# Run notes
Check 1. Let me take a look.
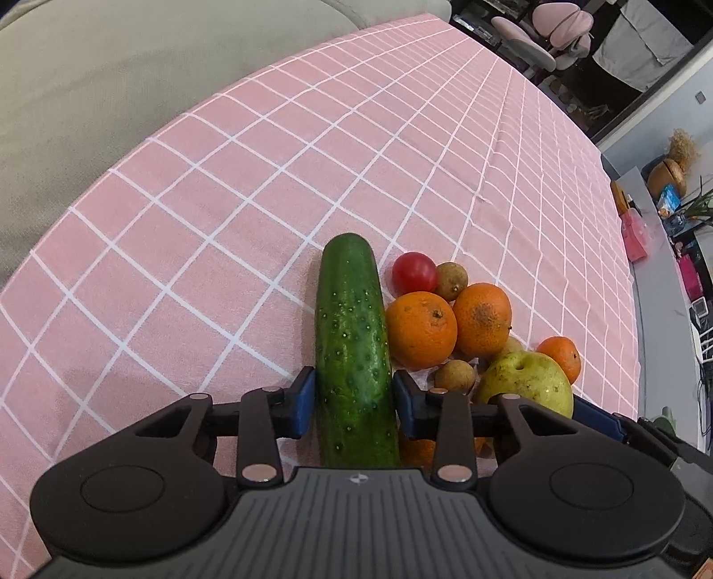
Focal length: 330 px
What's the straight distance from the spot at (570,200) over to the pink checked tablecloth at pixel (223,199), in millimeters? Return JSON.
{"result_mm": 492}

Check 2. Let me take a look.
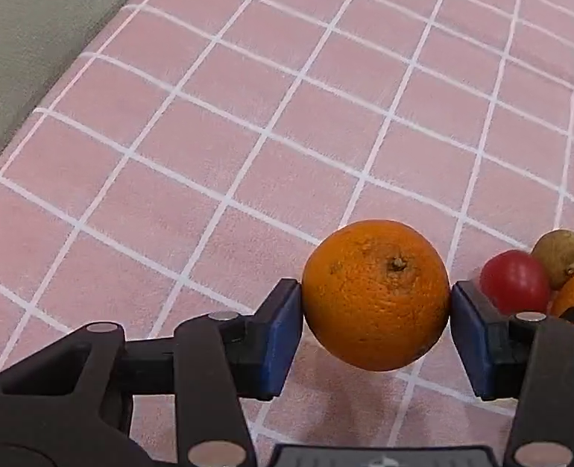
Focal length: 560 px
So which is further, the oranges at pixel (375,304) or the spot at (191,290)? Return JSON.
{"result": "spot at (191,290)"}

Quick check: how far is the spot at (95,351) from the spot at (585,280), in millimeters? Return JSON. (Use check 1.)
{"result_mm": 484}

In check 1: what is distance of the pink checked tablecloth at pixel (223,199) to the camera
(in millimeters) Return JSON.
{"result_mm": 199}

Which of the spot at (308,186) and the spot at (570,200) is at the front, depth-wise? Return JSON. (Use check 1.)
{"result": "spot at (308,186)"}

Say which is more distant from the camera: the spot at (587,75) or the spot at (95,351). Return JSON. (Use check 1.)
{"result": "spot at (587,75)"}

